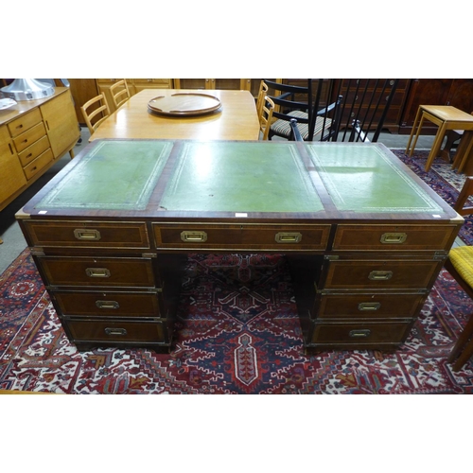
How big is the oval wooden tray at column 183, row 104 along its longest side? Reply in plain English.
Answer:
The span of the oval wooden tray at column 183, row 104 along its longest direction is 53 cm.
How big is the mahogany desk at column 236, row 208 along its longest side? Reply in plain English.
Answer:
The span of the mahogany desk at column 236, row 208 along its longest direction is 188 cm.
How big is the desk drawer at column 242, row 236 along its longest side? Reply in plain English.
Answer:
The span of the desk drawer at column 242, row 236 along its longest direction is 69 cm.
